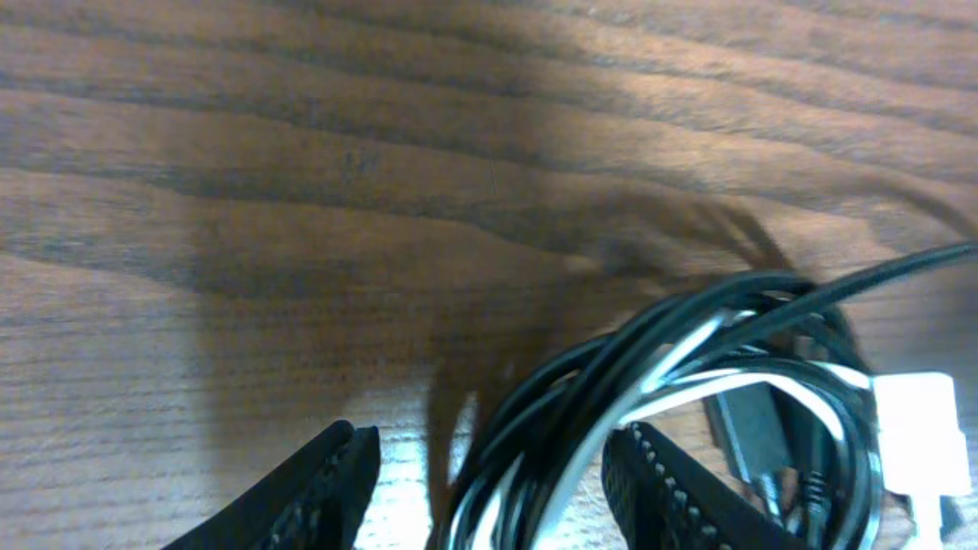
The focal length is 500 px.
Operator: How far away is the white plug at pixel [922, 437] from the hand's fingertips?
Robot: 9cm
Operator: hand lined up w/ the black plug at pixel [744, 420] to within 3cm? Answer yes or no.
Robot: no
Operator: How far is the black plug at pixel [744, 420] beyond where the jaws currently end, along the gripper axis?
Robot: 2cm
